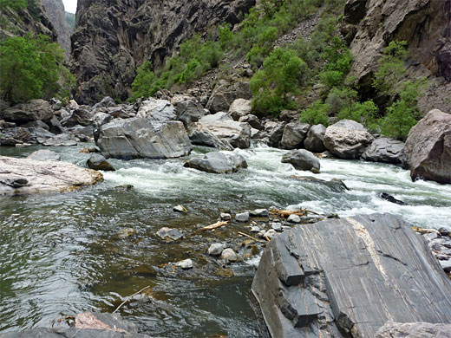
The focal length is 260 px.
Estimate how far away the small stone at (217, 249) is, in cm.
447.7
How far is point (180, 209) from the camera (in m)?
6.438
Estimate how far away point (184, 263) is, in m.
4.062
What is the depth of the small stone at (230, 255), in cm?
439.1
